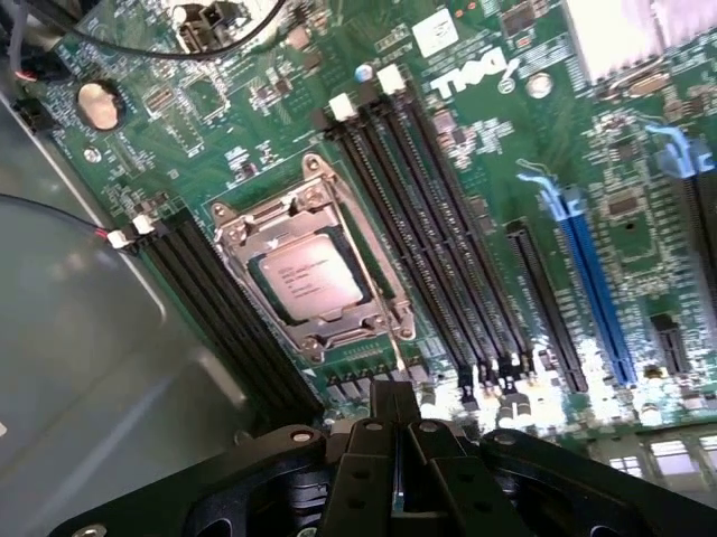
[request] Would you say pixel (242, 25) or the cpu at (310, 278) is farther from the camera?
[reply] the cpu at (310, 278)
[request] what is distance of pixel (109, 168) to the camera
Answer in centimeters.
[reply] approx. 22.1cm
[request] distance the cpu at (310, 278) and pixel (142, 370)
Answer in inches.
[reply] approx. 4.0in
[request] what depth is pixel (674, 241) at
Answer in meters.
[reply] approx. 0.173m
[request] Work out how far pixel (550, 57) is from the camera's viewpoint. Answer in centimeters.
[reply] approx. 15.3cm
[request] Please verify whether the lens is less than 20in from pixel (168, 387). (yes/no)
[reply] yes
